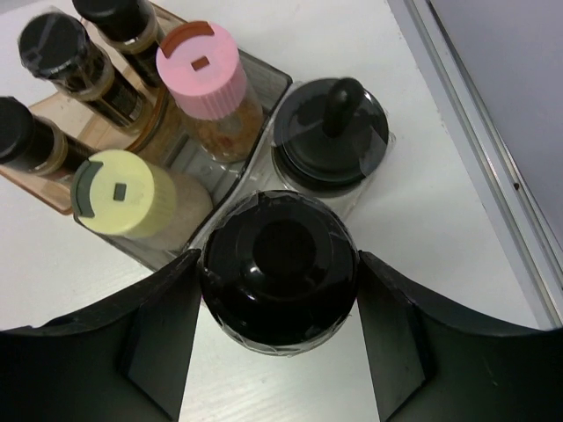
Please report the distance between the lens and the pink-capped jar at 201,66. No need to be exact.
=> 19cm
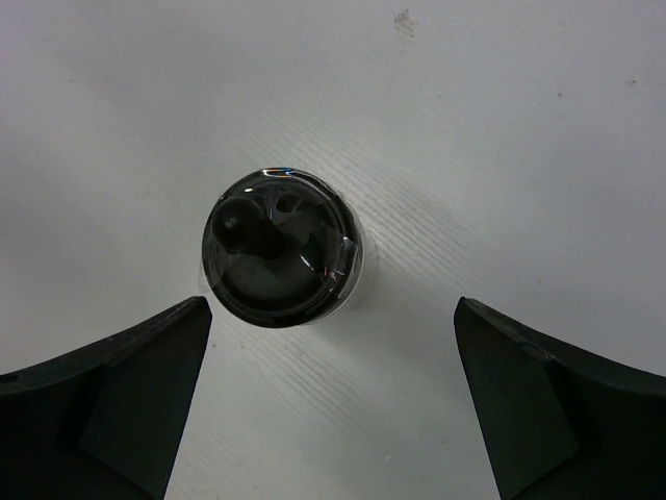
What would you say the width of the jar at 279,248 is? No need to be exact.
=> 6cm
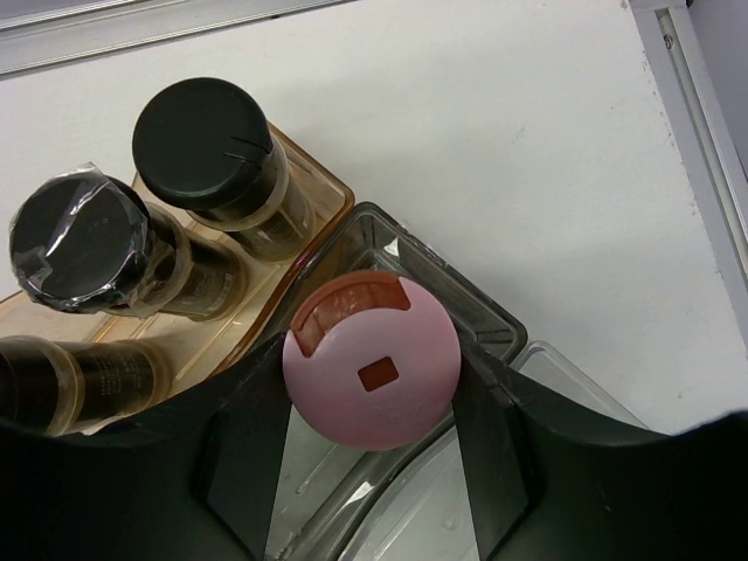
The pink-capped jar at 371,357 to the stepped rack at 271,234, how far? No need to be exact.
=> 9cm
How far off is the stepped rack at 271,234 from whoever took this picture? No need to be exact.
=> 18cm
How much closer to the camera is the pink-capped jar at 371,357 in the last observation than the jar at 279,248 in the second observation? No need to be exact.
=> 3cm
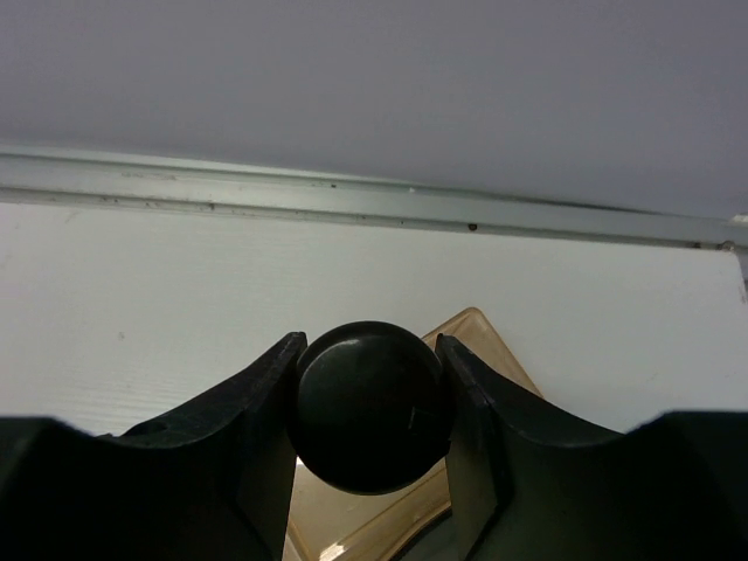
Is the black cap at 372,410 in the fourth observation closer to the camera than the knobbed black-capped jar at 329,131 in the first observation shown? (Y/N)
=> Y
